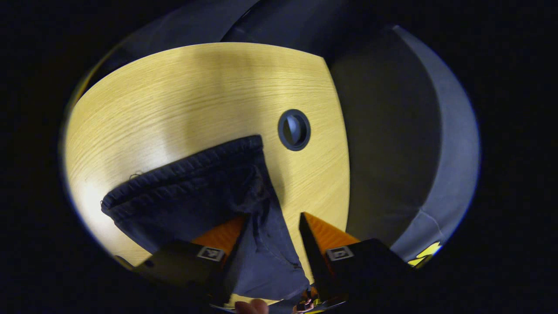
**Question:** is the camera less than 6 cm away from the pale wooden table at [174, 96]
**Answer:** no

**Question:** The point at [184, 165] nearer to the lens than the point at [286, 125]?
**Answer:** yes

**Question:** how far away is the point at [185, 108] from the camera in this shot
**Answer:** 13.5 cm

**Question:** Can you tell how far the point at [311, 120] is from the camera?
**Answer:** 27.4 cm

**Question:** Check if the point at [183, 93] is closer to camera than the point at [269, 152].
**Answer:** yes

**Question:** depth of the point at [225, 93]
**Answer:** 16.3 cm

